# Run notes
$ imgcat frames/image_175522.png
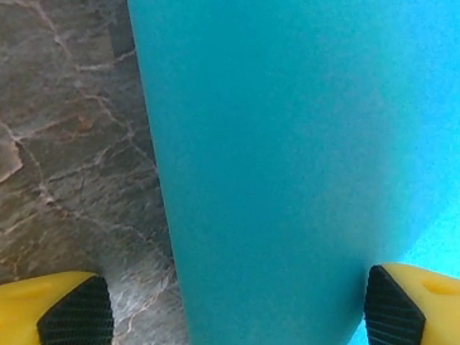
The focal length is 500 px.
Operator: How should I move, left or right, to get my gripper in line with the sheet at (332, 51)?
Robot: Right!
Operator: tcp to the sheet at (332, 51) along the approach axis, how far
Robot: About 1.7 cm, forward only.
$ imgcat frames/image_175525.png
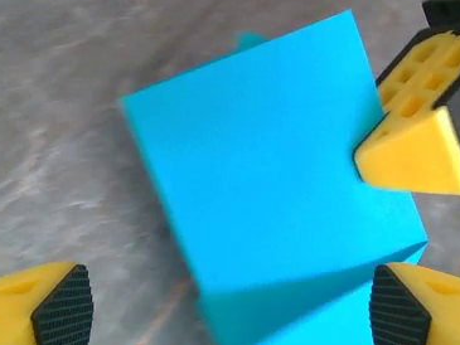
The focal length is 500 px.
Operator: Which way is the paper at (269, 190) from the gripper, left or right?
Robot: Right for the paper at (269, 190).
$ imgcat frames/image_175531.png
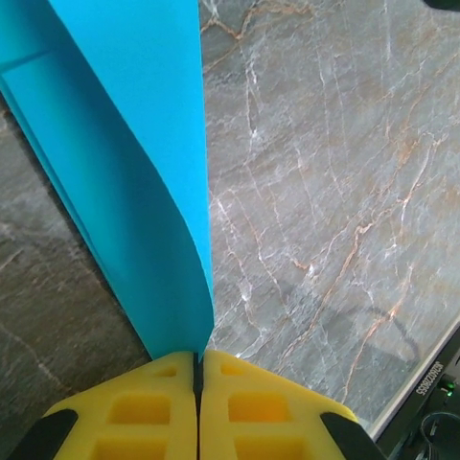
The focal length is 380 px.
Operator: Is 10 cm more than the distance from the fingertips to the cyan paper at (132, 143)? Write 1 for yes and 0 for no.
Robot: 1
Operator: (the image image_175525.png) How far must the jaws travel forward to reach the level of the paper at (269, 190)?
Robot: 8.1 cm forward.
